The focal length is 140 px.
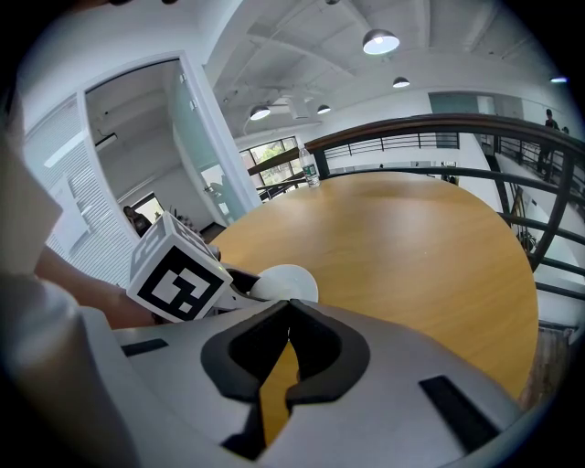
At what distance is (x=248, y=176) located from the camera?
1.22 metres

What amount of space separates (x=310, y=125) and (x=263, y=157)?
9.594 ft

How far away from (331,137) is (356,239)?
2.082 ft

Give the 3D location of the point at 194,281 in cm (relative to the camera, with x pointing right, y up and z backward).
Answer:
(-7.8, -4.1, -9.3)

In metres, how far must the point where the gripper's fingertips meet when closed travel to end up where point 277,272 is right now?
0.17

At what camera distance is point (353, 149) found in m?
5.04

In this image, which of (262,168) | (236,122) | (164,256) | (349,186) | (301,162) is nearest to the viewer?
(164,256)

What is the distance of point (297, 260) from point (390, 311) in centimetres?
19.6

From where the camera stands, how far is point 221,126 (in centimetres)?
96.0

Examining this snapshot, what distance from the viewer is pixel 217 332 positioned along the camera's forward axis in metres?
0.05

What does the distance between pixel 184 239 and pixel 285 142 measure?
6341 mm

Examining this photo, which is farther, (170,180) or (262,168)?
(170,180)

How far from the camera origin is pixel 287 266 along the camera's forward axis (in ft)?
0.91

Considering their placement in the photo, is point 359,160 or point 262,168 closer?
point 262,168

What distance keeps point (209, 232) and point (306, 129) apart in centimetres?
617.3

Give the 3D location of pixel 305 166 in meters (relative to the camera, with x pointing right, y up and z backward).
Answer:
(0.066, 0.318, -0.654)

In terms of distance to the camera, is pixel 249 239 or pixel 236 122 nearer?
pixel 249 239

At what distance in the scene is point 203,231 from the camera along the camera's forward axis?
11.733 feet

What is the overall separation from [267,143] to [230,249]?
5.44 meters

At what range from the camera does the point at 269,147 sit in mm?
4781

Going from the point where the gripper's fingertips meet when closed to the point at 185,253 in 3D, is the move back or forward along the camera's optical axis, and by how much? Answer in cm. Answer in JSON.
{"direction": "back", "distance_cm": 1.9}

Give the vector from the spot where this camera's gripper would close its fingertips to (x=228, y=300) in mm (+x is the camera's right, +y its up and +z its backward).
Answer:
(-62, -22, -24)

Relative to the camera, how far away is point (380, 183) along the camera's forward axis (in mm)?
462

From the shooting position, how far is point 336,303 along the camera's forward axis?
181 mm

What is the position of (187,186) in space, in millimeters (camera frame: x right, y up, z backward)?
(-2801, 1181, -3075)

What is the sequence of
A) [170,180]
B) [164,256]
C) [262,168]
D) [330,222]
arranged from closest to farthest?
[164,256] < [330,222] < [262,168] < [170,180]

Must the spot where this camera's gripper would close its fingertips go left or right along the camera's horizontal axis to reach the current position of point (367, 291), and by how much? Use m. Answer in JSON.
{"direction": "right", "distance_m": 0.117}
